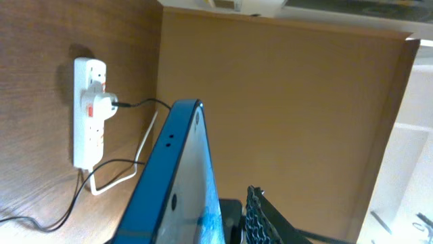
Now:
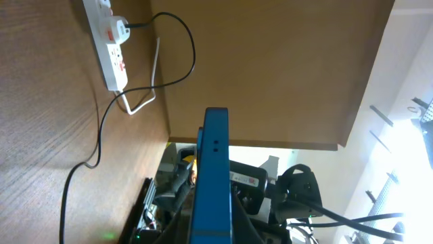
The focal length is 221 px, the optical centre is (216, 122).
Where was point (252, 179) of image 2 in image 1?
moved
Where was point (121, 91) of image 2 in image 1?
[90, 169]
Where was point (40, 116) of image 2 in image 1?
out of view
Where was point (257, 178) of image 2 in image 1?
moved
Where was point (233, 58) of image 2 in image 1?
[228, 146]
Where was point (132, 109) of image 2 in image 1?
[99, 188]
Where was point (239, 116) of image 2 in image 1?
hidden
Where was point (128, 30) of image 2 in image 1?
[114, 107]
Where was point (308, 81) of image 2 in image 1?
[305, 184]
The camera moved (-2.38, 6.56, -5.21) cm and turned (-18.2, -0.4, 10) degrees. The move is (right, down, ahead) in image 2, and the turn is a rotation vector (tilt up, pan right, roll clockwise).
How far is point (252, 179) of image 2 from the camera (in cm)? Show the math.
Match in image 1: it moved, so can't triangulate
Depth ≈ 19.1 cm
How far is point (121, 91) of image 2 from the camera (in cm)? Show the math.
Match in image 1: (90, 169)
Lens distortion: small
With the camera's turn undone = (90, 169) rotated by (18.2, 0.4, -10) degrees = (100, 119)
Shift in y = 119 - 91 = 28 px
Pixels from centre = 119 - 122 = -3 px
Depth = (focal length * move down - pixels from centre * move ahead) / shift = (221 * 6.56 - (-3) * (-5.21)) / 28 = (1449.76 - 15.63) / 28 = 1434.13 / 28 = 51.2 cm
